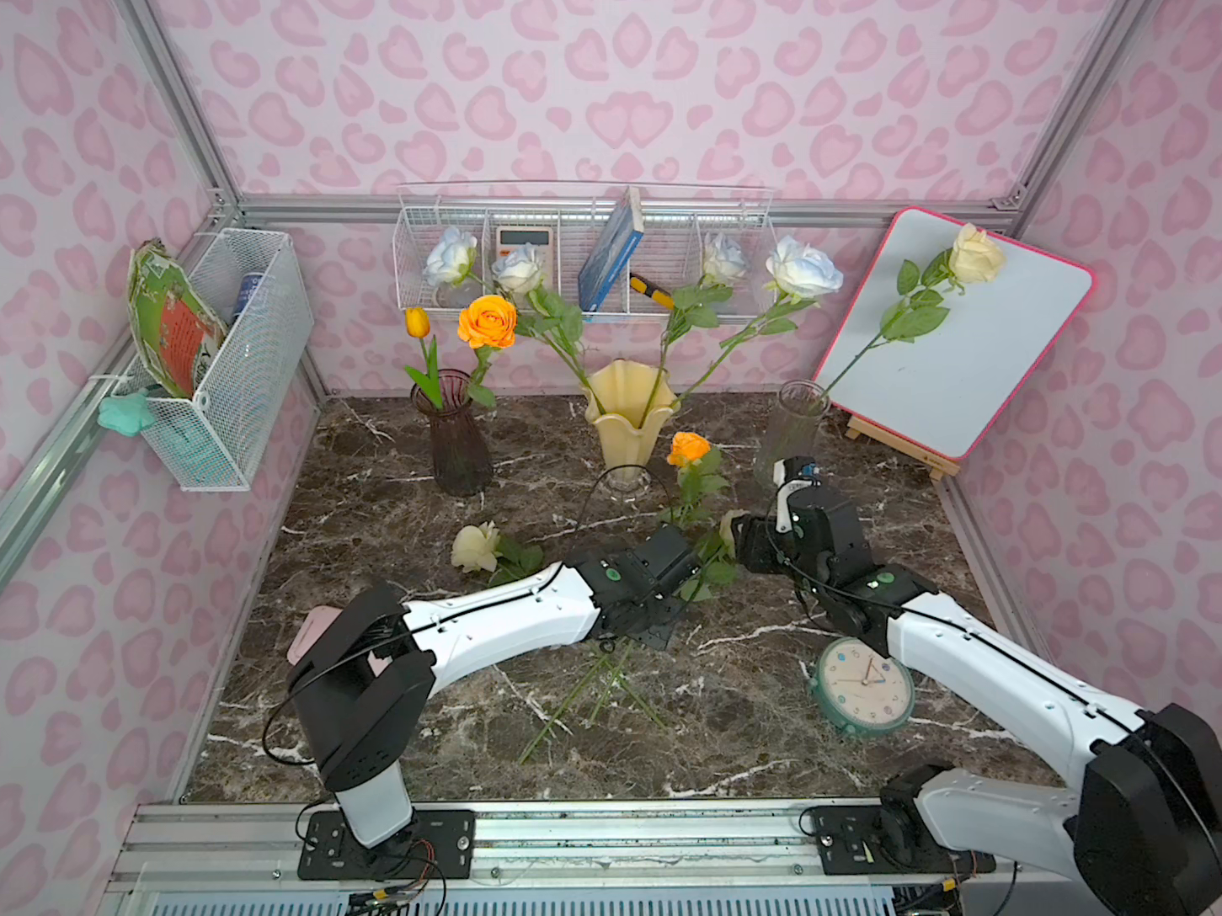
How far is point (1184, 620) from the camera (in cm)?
74.2
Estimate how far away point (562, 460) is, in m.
1.13
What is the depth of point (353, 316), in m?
1.14
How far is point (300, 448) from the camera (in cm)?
121.1
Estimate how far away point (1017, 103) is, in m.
0.87
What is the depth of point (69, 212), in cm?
69.2
